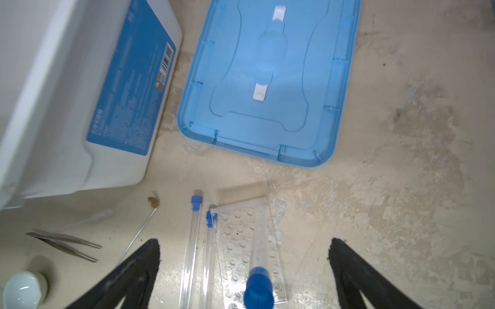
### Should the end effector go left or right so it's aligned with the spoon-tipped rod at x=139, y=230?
Left.

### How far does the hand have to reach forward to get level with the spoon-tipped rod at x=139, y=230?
5.3 inches.

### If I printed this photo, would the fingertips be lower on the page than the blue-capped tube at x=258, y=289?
No.

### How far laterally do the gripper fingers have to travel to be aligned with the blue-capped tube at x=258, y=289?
Right by 0.3 inches.

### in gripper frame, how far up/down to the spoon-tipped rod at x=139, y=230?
Down by 5.5 inches.

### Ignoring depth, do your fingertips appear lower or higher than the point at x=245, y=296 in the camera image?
Higher.

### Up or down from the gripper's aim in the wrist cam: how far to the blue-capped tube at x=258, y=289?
Down by 0.6 inches.

